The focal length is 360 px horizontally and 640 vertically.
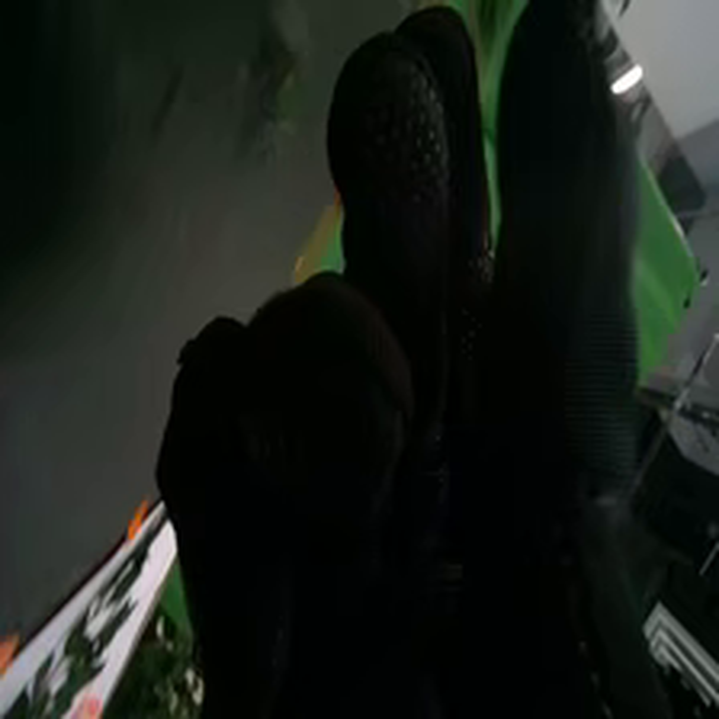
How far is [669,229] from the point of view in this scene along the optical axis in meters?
1.30

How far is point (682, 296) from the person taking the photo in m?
1.33

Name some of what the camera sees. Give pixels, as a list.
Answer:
- bright light (627, 78)
